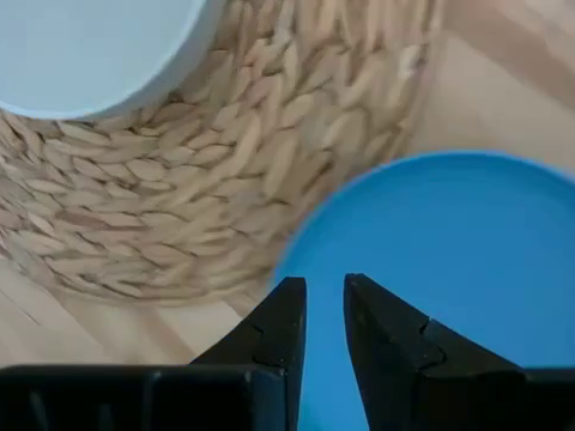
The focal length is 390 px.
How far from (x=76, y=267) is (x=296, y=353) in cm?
24.2

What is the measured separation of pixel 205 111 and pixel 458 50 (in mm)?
149

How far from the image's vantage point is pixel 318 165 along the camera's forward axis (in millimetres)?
225

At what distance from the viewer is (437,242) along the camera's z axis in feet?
0.717

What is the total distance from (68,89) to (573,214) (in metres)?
0.255

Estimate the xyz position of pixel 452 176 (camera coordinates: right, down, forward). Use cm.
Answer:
(8.9, -2.1, 20.9)

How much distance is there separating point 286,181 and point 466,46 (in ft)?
0.411

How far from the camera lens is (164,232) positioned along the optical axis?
24.7 centimetres

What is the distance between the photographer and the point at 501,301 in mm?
216

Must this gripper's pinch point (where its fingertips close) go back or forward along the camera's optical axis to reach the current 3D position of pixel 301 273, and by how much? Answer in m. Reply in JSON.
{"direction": "forward", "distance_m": 0.118}

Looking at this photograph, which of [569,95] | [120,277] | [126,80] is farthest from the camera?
[120,277]

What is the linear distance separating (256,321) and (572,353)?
0.715 feet

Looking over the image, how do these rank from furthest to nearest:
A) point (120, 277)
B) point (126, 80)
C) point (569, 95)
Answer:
point (120, 277) → point (569, 95) → point (126, 80)

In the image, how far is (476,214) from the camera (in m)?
0.212

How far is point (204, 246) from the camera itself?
0.797 feet

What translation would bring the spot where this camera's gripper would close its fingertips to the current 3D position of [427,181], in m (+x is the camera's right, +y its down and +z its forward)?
(0.065, -0.038, 0.103)

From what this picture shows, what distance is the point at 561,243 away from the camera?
20.5cm

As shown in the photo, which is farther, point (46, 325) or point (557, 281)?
point (46, 325)

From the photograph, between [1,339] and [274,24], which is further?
[1,339]

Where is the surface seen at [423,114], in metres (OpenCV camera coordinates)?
(0.077, -0.057, 0.219)

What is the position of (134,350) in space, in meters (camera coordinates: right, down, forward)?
(-0.104, 0.092, 0.265)

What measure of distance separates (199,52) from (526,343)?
0.232 meters

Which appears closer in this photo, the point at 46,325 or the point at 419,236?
the point at 419,236

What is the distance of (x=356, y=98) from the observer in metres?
0.216

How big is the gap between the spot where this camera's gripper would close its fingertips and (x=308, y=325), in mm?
135

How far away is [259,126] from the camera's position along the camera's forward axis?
229 millimetres

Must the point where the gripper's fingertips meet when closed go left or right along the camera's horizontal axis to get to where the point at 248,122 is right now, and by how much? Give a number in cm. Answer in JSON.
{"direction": "left", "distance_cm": 3.4}
